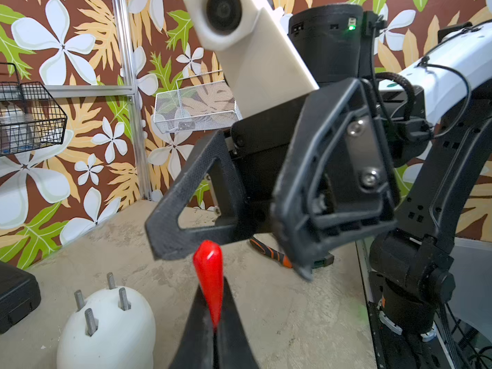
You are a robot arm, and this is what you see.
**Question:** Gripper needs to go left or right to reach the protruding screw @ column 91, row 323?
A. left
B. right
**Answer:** A

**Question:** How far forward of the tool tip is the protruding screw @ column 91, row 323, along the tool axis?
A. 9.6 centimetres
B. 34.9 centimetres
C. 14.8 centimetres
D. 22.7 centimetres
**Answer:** A

